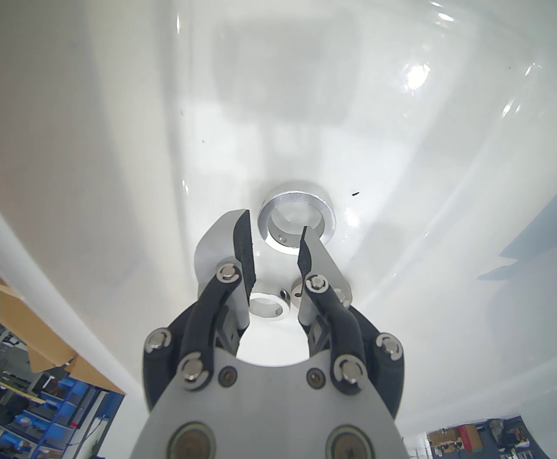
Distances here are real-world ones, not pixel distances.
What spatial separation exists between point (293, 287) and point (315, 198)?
98 millimetres

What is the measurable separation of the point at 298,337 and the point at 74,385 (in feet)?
18.628

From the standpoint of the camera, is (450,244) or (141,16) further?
(450,244)

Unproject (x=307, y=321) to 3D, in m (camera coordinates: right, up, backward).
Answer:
(0.016, -0.039, -0.090)

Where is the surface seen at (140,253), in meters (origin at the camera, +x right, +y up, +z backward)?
(-0.121, -0.019, -0.188)

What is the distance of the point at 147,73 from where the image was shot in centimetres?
10.5

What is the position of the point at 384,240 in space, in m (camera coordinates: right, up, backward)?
(0.084, -0.006, -0.153)

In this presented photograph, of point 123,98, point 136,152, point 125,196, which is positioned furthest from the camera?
point 125,196

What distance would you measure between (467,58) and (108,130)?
20.0 centimetres

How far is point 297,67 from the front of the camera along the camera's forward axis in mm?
97

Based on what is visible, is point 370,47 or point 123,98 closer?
point 370,47

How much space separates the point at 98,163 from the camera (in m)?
0.126

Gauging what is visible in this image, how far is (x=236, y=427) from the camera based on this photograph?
4.8 cm

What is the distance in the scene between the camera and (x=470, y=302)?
0.192 metres

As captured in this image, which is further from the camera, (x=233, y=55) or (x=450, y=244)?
(x=450, y=244)

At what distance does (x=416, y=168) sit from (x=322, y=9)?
94 millimetres

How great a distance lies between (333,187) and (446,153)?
0.064 metres

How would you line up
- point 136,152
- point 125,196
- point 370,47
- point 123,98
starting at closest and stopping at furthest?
1. point 370,47
2. point 123,98
3. point 136,152
4. point 125,196

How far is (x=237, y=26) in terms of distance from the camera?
90 millimetres

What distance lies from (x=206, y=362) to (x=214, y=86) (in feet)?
0.410

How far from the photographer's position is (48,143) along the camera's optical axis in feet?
0.310

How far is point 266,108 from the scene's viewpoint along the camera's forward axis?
0.110m

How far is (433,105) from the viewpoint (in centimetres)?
9.9
